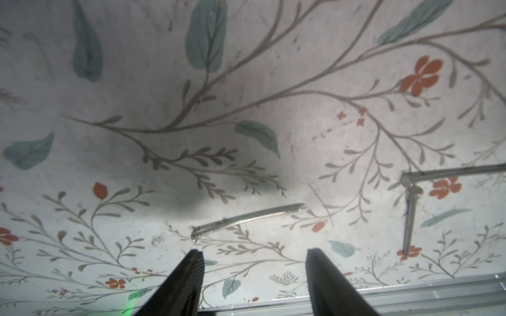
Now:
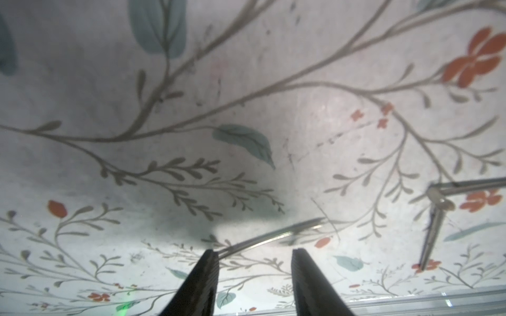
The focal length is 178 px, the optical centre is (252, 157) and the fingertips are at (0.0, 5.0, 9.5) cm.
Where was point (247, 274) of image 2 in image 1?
[252, 259]
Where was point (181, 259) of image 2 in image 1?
[196, 242]
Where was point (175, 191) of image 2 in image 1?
[199, 175]
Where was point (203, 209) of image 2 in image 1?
[220, 192]
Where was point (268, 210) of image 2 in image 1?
[273, 194]
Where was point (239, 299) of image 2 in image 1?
[244, 288]
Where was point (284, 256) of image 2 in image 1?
[285, 240]
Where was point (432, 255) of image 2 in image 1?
[412, 241]
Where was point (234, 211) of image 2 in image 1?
[245, 195]
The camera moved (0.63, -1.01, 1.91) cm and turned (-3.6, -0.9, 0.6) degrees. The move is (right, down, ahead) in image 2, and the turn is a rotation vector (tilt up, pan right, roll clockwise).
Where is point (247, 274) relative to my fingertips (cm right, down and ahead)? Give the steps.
Match in image 1: (252, 259)
Lens distortion: small
With the camera's turn undone = (252, 259) rotated by (3.6, 0.9, -0.6) degrees = (256, 245)
Disparity in y = 245 - 274 = -29 px
Pixels from centre = 245 - 157 = 88 px
Depth = (focal length * move down - pixels from centre * move ahead) / disparity = (178 * (-1.01) - 88 * 1.91) / (-29) = (-179.78 - 168.08) / (-29) = -347.86 / (-29) = 12.0 cm
Right of the camera ~ -0.4 cm
Down from the camera ~ 7.4 cm
Offset = (right, down, depth) - fingertips = (-0.4, 7.4, 12.0) - (0.0, 5.0, 9.5) = (-0.4, 2.4, 2.5) cm
If I closed now, would that point be between the fingertips? no
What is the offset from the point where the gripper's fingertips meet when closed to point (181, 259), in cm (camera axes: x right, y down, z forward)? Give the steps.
Match in image 1: (196, 242)
Lens distortion: small
With the camera's turn undone = (196, 242) rotated by (3.6, 0.9, -0.6) degrees = (201, 229)
Disparity in y = 229 - 259 = -30 px
Pixels from centre = 229 - 157 = 72 px
Depth = (focal length * move down - pixels from centre * move ahead) / disparity = (178 * (-1.01) - 72 * 1.91) / (-30) = (-179.78 - 137.52) / (-30) = -317.3 / (-30) = 10.6 cm
Right of the camera ~ -4.2 cm
Down from the camera ~ 5.7 cm
Offset = (right, down, depth) - fingertips = (-4.2, 5.7, 10.6) - (0.0, 5.0, 9.5) = (-4.2, 0.7, 1.1) cm
If I closed now, would that point be between the fingertips? maybe
